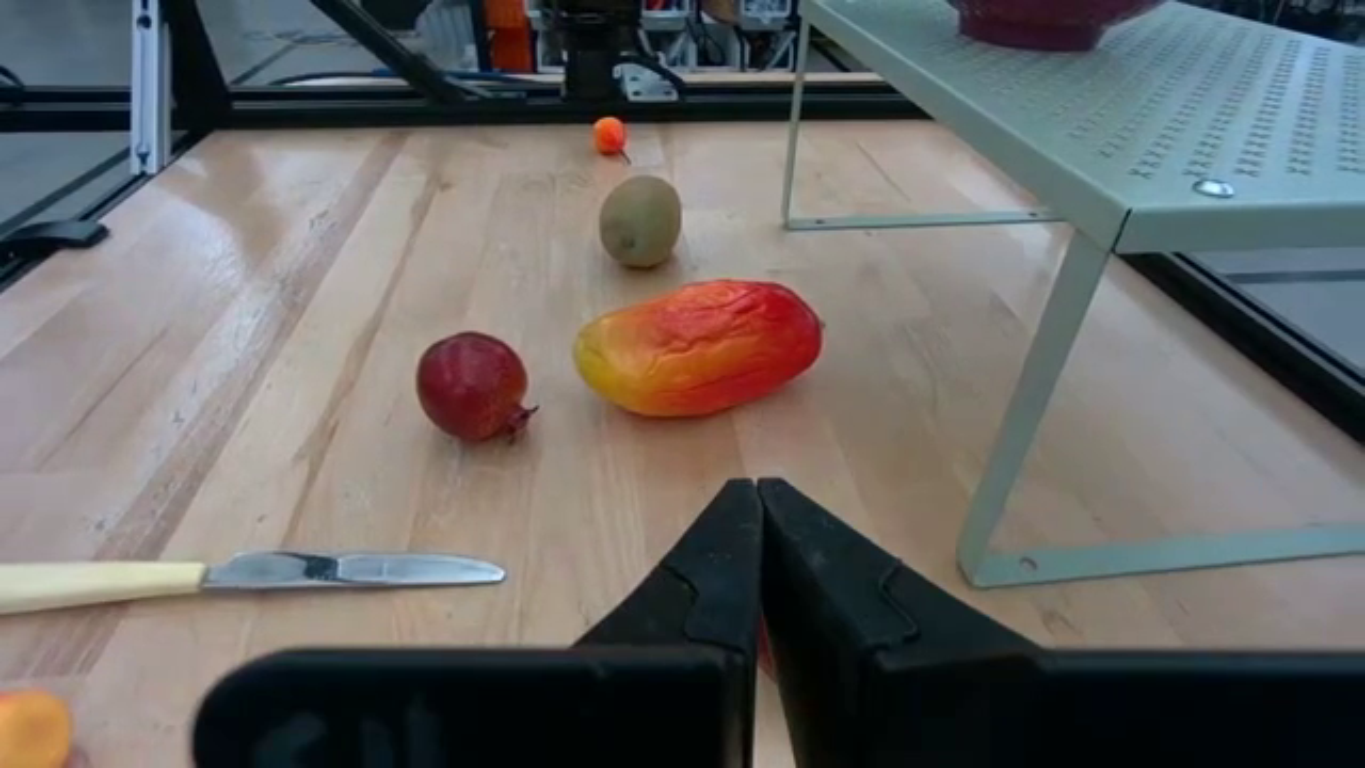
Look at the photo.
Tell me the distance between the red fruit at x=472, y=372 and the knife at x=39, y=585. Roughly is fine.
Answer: 169 millimeters
